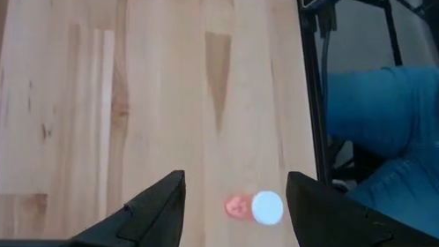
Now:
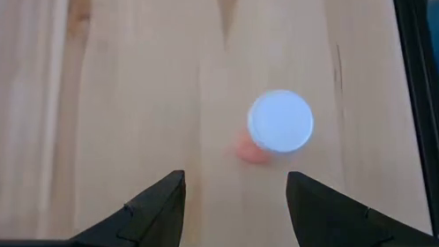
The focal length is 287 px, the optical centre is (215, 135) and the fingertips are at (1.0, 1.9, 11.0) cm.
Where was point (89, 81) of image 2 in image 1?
[129, 163]
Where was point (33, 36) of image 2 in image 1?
[86, 127]
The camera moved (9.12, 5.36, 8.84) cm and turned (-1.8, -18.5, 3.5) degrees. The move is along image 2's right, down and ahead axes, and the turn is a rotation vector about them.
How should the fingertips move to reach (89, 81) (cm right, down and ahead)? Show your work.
In image 1: (129, 163)
Lens distortion: small
With the camera's turn undone = (129, 163) rotated by (1.8, 18.5, -3.5) degrees = (226, 155)
Parallax in x = 226 - 89 = 137 px
Pixels from centre = 226 - 215 = 11 px
Depth = (focal length * move right - pixels from centre * move ahead) / parallax = (287 * 9.12 - 11 * 8.84) / 137 = (2617.44 - 97.24) / 137 = 2520.2 / 137 = 18.4 cm
Right of the camera = (x - centre x) * depth / focal length = (89 - 215) * 18.4 / 287 = -8.1 cm
Down from the camera = (y - centre y) * depth / focal length = (81 - 135) * 18.4 / 287 = -3.5 cm
From the fingertips = (right, down, depth) - fingertips = (-8.1, -3.5, 18.4) - (1.0, 1.9, 11.0) = (-9.1, -5.4, 7.4) cm
Between the fingers? no
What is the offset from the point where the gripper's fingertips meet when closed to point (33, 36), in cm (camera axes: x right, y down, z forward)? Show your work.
In image 1: (86, 127)
Lens distortion: small
With the camera's turn undone = (86, 127) rotated by (1.8, 18.5, -3.5) degrees = (186, 123)
Parallax in x = 186 - 33 = 153 px
Pixels from centre = 186 - 215 = -29 px
Depth = (focal length * move right - pixels from centre * move ahead) / parallax = (287 * 9.12 - (-29) * 8.84) / 153 = (2617.44 - (-256.36)) / 153 = 2873.8 / 153 = 18.8 cm
Right of the camera ≈ -12.1 cm
Down from the camera ≈ -6.6 cm
From the fingertips = (right, down, depth) - fingertips = (-12.1, -6.6, 18.8) - (1.0, 1.9, 11.0) = (-13.1, -8.5, 7.8) cm
Between the fingers? no
